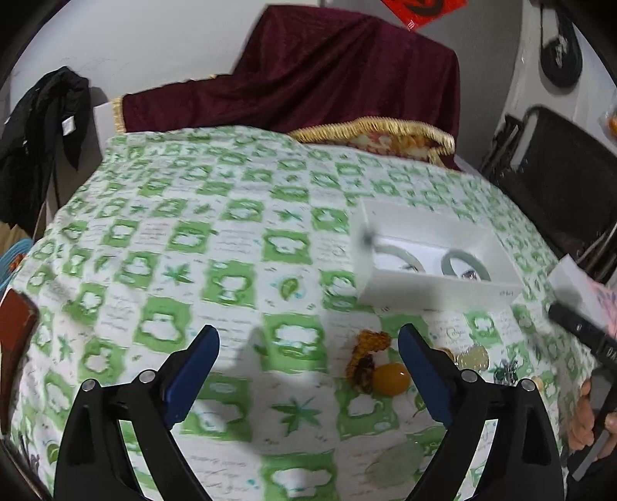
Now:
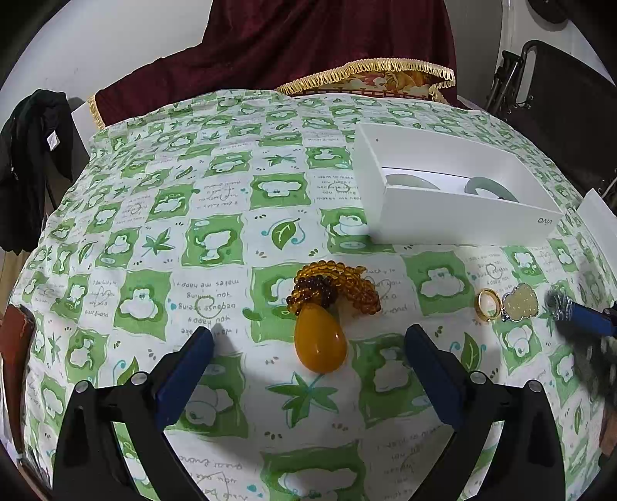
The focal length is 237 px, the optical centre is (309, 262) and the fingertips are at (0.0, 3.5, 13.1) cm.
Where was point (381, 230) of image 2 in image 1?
[366, 295]
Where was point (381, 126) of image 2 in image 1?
[379, 201]
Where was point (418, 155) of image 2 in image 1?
[406, 228]
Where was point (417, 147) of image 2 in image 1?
[406, 222]
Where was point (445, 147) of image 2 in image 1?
[431, 224]
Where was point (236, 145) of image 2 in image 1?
[251, 191]
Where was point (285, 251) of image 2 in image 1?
[289, 303]
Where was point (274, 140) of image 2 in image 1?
[284, 194]
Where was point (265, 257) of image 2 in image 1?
[273, 305]
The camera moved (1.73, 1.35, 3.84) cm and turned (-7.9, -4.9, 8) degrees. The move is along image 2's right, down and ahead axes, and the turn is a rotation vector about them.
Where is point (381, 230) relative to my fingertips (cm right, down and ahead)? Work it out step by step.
Match in image 1: (366, 295)
Lens distortion: too large to triangulate
Depth by eye ~ 13.8 cm
Right of the camera ~ 4.4 cm
Down from the camera ~ -1.9 cm
Offset = (right, down, depth) - fingertips = (4.4, -1.9, 13.8) - (0.0, 3.5, 13.1) = (4.4, -5.4, 0.7) cm
Would the fingertips close on that exact spot? no
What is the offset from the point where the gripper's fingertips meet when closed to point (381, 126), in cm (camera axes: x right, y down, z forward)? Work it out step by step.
Match in image 1: (379, 201)
Lens distortion: too large to triangulate
Depth by eye ~ 16.8 cm
Right of the camera ~ 6.0 cm
Down from the camera ~ -11.4 cm
Offset = (right, down, depth) - fingertips = (6.0, -11.4, 16.8) - (0.0, 3.5, 13.1) = (6.0, -14.9, 3.7) cm
Would the fingertips close on that exact spot? no
